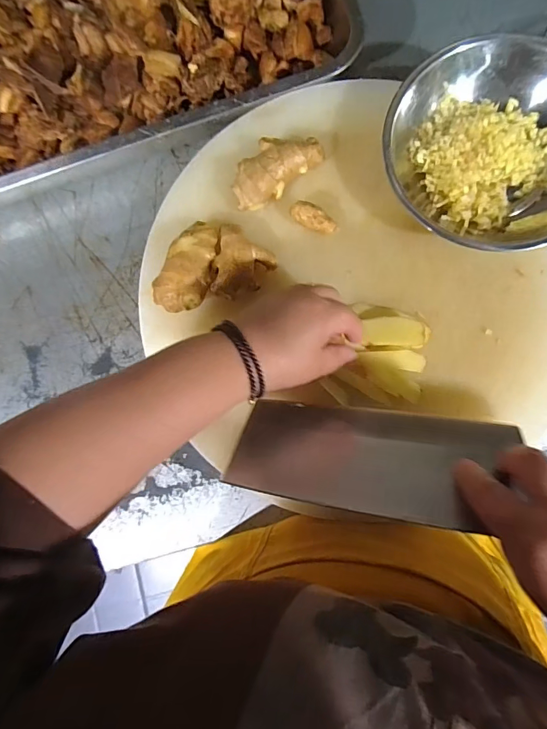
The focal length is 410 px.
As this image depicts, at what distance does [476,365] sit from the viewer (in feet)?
1.184

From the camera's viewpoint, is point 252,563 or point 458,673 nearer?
point 458,673

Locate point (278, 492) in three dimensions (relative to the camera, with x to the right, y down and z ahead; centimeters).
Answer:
(0.6, 9.5, 31.7)

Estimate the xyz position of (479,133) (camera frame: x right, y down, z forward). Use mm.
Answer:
(191, -213, 354)

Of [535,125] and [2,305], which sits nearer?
[535,125]

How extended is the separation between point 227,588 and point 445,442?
0.193 m

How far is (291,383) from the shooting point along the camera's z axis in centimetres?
29.6

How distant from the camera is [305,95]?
403 millimetres

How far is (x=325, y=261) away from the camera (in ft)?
1.289

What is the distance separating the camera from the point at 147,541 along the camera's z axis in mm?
456

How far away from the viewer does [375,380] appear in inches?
14.34

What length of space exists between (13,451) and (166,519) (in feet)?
0.821

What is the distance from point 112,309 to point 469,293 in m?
0.379

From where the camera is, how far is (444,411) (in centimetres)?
35.9

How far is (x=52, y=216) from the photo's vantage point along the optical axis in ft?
1.638

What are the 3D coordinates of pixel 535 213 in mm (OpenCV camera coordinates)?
(236, -136, 347)

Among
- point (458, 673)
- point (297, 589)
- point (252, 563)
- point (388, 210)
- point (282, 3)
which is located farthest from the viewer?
point (282, 3)

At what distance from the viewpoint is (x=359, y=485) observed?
0.331 meters

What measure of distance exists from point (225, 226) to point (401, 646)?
34.8 cm

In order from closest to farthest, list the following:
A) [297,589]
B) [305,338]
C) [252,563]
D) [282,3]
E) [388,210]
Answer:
[297,589] < [305,338] < [252,563] < [388,210] < [282,3]

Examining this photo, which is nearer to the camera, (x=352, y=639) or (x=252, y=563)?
(x=352, y=639)

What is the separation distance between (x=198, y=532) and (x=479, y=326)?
348 mm

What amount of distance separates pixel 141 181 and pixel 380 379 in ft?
1.178
